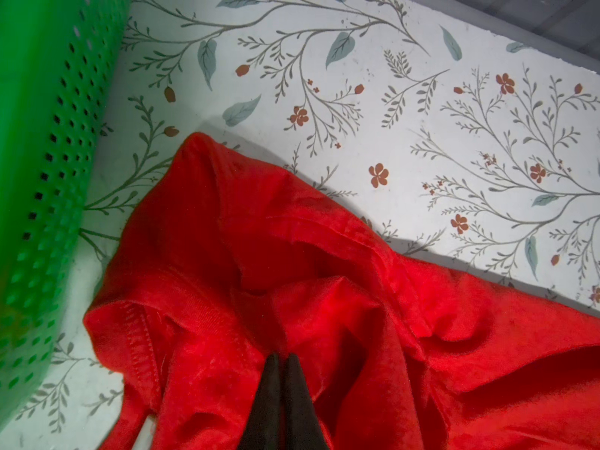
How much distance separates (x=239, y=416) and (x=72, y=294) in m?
0.117

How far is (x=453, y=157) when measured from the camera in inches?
8.27

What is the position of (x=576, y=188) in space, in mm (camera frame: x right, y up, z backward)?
(237, 30, -239)

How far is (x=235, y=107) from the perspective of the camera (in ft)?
0.556

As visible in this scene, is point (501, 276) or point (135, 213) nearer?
point (135, 213)

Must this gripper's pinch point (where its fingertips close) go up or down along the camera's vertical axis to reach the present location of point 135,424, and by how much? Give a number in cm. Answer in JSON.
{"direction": "down", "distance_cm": 5.4}

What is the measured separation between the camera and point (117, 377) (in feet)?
0.451

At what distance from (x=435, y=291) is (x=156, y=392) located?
0.181 metres

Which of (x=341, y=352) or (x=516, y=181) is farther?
(x=516, y=181)

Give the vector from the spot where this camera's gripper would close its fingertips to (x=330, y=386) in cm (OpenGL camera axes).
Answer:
(2.6, -3.8, -5.8)

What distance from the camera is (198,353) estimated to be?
137 millimetres

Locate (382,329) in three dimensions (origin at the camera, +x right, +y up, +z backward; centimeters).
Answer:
(4.6, -5.6, -14.8)

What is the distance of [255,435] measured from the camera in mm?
60

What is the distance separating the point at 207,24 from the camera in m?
0.170

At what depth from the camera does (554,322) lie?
201mm

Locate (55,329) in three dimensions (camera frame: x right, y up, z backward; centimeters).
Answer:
(-12.9, -5.2, -12.3)

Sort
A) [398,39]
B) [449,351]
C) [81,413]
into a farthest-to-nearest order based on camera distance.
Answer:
[398,39] → [449,351] → [81,413]

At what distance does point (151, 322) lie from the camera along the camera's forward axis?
135mm

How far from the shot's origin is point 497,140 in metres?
0.222

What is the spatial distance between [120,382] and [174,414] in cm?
3.8

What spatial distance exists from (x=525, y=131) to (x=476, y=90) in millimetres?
55

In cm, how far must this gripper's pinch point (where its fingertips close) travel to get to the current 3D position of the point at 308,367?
6.0

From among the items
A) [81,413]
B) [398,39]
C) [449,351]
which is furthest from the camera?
[398,39]

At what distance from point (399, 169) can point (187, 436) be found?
210 mm

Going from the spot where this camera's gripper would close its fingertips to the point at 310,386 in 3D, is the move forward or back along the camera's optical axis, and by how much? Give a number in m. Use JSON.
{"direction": "forward", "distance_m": 0.052}

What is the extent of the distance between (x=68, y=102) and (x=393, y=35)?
0.729ft

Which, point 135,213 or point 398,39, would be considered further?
point 398,39
